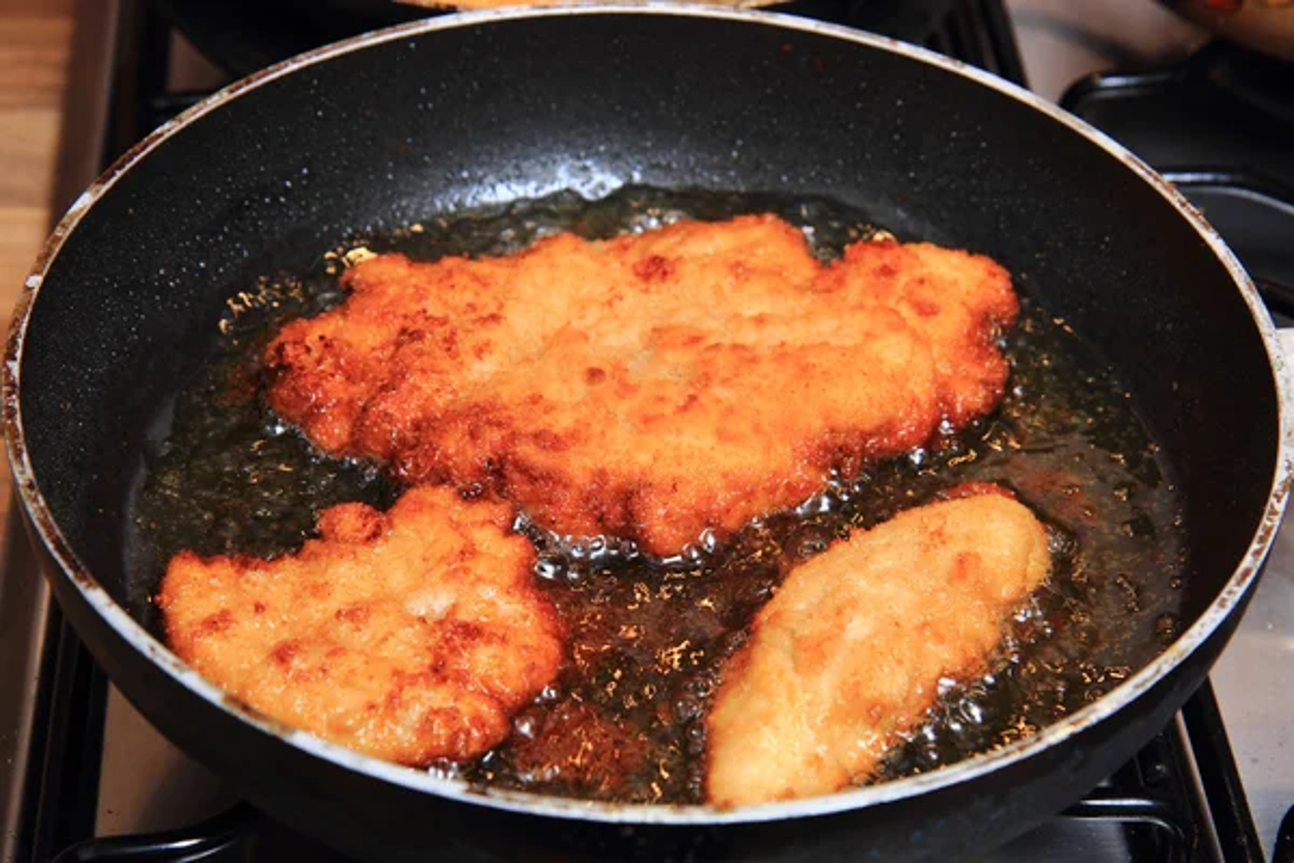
Could you estimate how far the large breaded cutlet seen at column 645, row 372 is from the camera?
[A] 78 cm [B] 22 cm [C] 51 cm [D] 33 cm
[C]
How far off is the small breaded cutlet seen at column 378, row 626 from whoever took this picture?
[A] 149 cm [B] 82 cm [C] 45 cm
[C]
Estimate how far from the lens the point at column 840, row 212 is.
[A] 99 cm [B] 58 cm [C] 34 cm [D] 20 cm
[B]
Need the closer of the point at column 106, row 18 and the point at column 641, row 713 to the camera.
[A] the point at column 106, row 18 [B] the point at column 641, row 713
[B]
How far away does the point at column 397, row 203 sit from the point where this was shot?
[A] 91 cm [B] 58 cm
[B]
